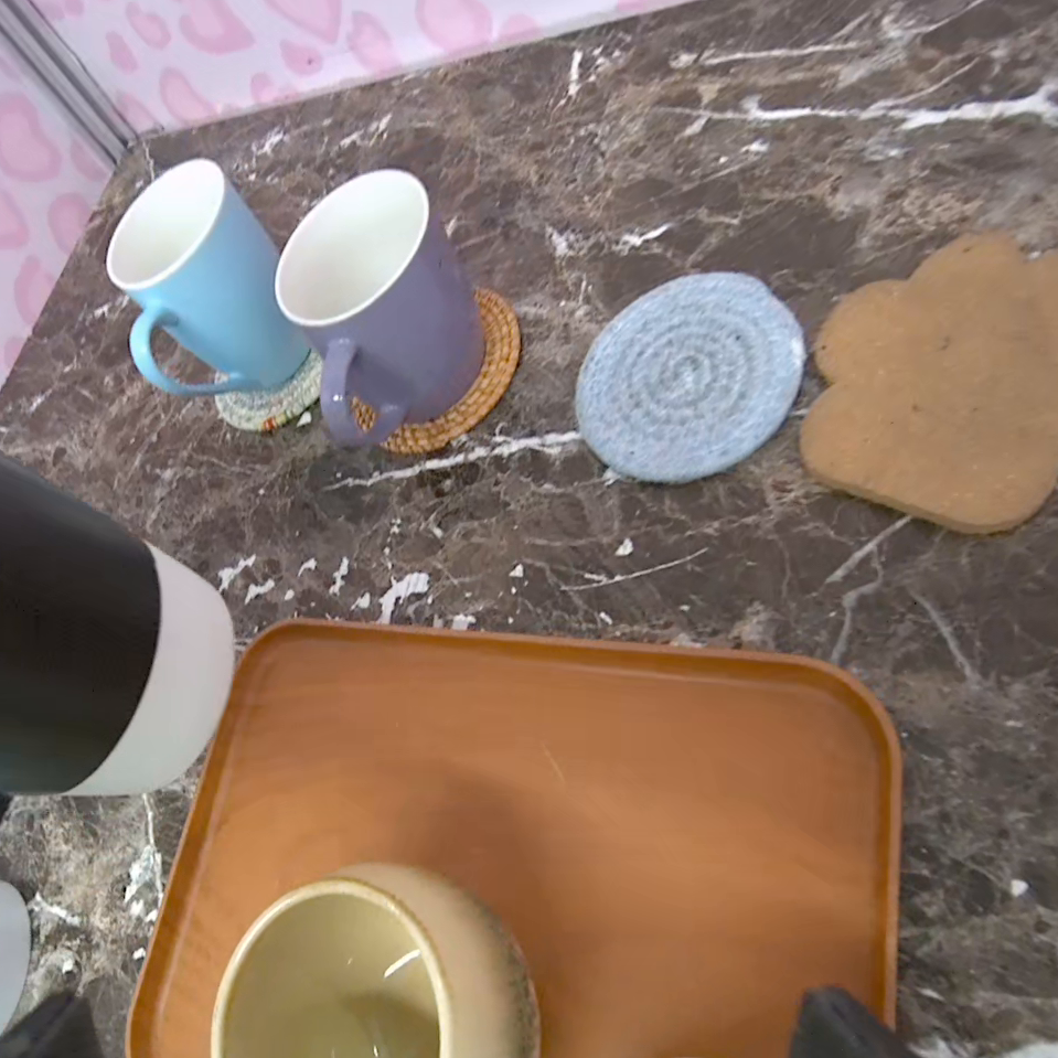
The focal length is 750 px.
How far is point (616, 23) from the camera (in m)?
0.48
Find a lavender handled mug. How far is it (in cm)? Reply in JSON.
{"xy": [396, 362], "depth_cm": 37.0}
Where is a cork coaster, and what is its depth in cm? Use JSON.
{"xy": [985, 366], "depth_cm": 29.4}
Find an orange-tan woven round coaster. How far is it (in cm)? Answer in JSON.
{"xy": [426, 435], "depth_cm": 41.4}
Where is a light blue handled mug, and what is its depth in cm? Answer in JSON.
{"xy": [205, 237], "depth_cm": 39.3}
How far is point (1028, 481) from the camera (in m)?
0.27
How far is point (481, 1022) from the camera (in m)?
0.22
